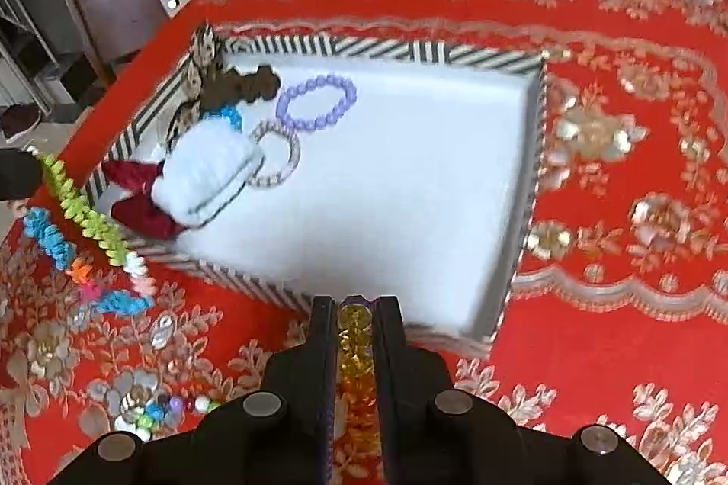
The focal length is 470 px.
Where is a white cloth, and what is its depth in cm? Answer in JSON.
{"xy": [210, 165], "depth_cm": 32.6}
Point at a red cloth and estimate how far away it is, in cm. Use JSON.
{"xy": [726, 299], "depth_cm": 21.6}
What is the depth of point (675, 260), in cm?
24.3
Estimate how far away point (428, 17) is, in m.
0.455
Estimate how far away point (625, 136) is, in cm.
31.2
